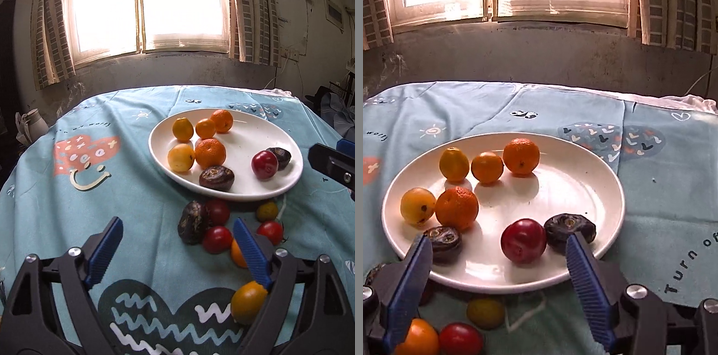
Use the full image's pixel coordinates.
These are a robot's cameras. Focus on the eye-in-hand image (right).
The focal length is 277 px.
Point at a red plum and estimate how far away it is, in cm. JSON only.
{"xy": [522, 240], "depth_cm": 21.8}
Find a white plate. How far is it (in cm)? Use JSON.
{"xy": [599, 184], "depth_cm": 30.3}
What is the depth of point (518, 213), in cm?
29.4
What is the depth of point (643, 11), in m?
0.66
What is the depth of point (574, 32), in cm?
94.1
